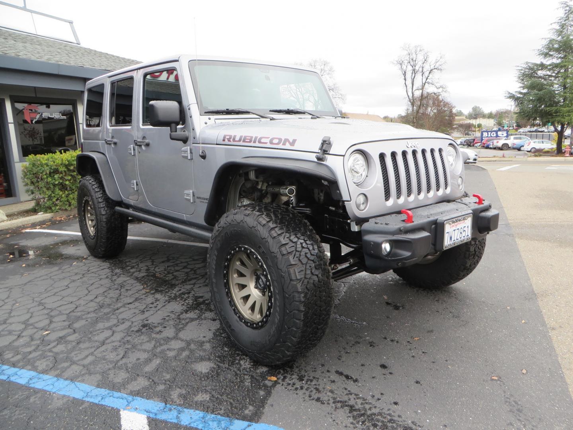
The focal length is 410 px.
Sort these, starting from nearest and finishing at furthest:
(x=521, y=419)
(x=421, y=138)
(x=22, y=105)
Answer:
(x=521, y=419), (x=421, y=138), (x=22, y=105)

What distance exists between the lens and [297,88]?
399cm

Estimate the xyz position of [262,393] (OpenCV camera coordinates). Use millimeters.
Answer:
(-147, 1072, 2434)

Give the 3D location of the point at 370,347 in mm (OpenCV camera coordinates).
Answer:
(607, 961, 2934)

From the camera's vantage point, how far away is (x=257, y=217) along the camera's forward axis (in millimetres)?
2531

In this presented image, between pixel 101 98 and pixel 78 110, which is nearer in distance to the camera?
pixel 101 98

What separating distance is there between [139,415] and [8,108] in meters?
9.41

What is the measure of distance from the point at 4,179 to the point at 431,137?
9.87 metres

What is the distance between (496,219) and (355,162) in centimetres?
119

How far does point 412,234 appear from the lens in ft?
7.68

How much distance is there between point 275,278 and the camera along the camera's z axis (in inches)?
93.8

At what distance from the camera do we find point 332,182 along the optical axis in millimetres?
2328

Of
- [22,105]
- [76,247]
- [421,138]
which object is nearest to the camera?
[421,138]

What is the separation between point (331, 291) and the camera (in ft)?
7.92

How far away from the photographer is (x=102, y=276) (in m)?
4.51

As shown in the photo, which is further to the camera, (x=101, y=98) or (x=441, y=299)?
(x=101, y=98)

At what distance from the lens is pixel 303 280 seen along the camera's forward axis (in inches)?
90.5

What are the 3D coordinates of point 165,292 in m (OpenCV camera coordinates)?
(-1.21, 0.77, 4.04)

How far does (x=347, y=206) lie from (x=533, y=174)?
549 inches

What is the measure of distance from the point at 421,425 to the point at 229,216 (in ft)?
5.42

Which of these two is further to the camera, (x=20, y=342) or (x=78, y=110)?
(x=78, y=110)

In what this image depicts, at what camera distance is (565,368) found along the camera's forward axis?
2.62 m

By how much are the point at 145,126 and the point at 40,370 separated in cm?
222
